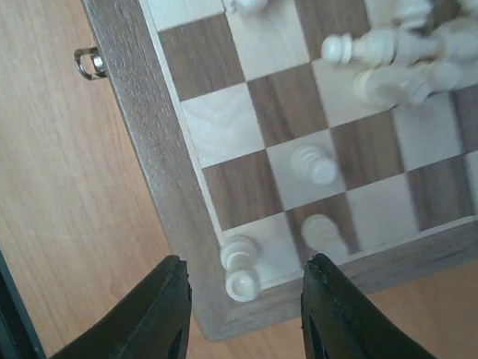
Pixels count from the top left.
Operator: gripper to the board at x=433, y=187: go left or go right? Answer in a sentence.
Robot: To grasp the board at x=433, y=187, the jaws have to slide right.
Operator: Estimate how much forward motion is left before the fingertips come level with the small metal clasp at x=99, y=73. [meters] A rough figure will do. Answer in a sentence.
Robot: The forward distance from the fingertips along the tool axis to the small metal clasp at x=99, y=73 is 0.09m.
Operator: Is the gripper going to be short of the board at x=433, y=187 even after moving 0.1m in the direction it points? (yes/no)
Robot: no
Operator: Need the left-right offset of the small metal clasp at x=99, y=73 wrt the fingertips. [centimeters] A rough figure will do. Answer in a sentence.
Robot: To line the gripper up with the small metal clasp at x=99, y=73, it needs to move 7cm left.
